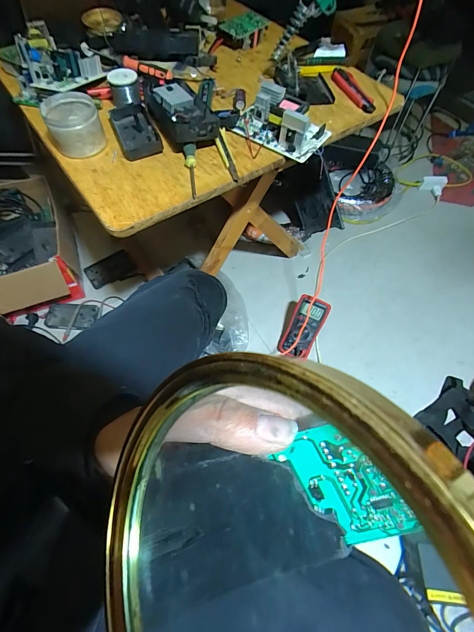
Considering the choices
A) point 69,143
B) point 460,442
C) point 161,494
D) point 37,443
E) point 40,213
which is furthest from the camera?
point 40,213

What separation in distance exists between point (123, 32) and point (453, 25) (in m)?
1.18

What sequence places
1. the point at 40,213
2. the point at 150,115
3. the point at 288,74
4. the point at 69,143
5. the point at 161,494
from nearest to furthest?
the point at 161,494, the point at 69,143, the point at 150,115, the point at 288,74, the point at 40,213

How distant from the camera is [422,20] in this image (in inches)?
42.89

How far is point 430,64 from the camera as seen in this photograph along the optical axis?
1.08 meters

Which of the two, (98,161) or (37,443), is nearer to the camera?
(37,443)

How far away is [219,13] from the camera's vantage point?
2.474 feet

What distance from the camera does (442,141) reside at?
4.825 ft

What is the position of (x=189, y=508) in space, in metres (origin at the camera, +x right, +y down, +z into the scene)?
(-0.013, 0.050, 0.083)

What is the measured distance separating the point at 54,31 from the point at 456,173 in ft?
4.96

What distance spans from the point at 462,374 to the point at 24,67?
1273mm

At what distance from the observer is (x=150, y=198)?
1.598ft

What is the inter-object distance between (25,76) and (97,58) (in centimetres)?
13.4

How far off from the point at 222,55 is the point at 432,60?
813 millimetres

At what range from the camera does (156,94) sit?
0.54 m

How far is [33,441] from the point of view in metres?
0.23

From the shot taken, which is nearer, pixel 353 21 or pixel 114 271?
pixel 114 271

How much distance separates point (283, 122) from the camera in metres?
0.52

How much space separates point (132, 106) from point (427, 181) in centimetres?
119.8

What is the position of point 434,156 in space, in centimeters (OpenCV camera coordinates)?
(86.0, -69.3, 138.3)

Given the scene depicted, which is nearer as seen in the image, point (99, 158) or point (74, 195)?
point (99, 158)

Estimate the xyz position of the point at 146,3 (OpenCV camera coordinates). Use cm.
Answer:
(-18.7, -64.7, 65.9)

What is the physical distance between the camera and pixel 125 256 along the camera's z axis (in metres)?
1.09
